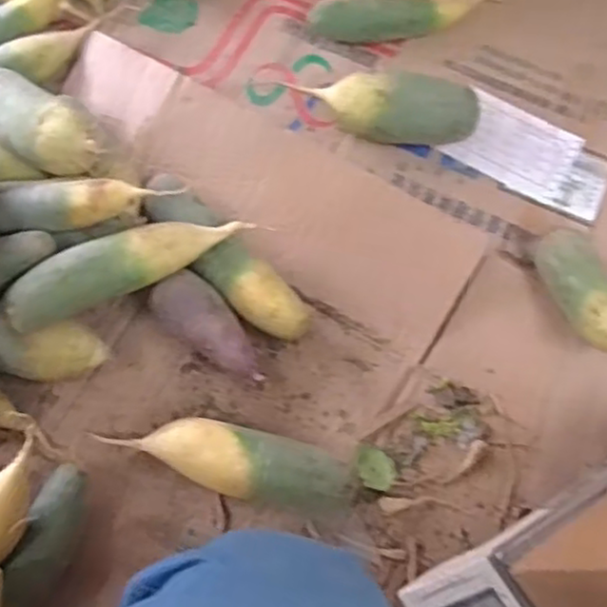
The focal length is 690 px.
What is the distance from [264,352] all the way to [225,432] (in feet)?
0.387

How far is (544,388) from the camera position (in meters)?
0.767

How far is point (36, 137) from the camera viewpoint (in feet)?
2.132

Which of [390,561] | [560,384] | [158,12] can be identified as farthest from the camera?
[158,12]

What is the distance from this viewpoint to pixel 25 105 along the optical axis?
2.191ft

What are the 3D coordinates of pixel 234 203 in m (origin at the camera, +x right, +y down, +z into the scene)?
(-0.082, -0.111, 0.770)

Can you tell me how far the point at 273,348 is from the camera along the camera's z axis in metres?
0.736

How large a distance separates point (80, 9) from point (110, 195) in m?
0.337

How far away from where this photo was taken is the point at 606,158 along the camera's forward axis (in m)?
0.880

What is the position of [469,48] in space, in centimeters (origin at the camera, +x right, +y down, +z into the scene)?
(19.6, -31.7, 91.6)

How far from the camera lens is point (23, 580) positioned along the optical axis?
0.582 meters

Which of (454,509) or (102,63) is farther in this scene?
(102,63)

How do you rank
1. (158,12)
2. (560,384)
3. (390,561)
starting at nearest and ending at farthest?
(390,561) < (560,384) < (158,12)

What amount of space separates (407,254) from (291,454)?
10.28 inches

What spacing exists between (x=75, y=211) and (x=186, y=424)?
0.756 ft

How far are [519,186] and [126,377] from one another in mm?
508

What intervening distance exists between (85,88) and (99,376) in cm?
34.3

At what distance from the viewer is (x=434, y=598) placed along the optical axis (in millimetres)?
643

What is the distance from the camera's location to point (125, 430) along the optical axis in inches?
27.29

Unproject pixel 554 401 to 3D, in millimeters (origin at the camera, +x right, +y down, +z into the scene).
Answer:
(248, 102, 762)

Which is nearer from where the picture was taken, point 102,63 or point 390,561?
point 390,561

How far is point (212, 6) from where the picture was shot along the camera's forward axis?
895 mm
